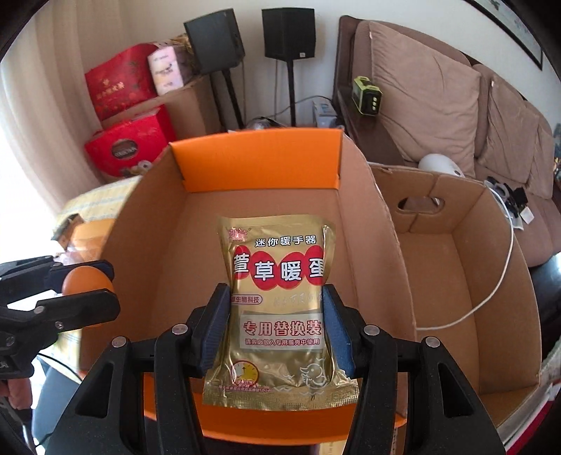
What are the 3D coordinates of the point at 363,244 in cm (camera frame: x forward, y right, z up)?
(20.3, 8.8, -1.1)

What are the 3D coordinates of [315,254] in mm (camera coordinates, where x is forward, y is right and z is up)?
(126, 24, -13)

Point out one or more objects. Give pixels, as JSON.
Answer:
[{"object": "ball", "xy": [88, 280]}]

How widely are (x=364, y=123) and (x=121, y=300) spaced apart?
610 mm

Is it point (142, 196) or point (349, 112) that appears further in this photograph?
point (349, 112)

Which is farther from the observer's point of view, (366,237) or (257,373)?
(366,237)

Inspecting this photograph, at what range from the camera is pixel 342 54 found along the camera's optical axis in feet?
2.075

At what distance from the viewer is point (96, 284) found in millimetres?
89

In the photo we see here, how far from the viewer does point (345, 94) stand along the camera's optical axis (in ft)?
2.119

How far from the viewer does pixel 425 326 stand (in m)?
0.238

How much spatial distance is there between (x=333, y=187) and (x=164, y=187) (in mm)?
241

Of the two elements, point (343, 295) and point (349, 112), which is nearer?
point (343, 295)

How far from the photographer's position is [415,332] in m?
0.102

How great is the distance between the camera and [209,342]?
2.95 inches

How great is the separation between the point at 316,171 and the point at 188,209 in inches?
7.62

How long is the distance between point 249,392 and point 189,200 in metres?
0.286

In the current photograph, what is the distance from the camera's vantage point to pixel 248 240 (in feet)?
0.446

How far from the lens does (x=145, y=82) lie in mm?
458
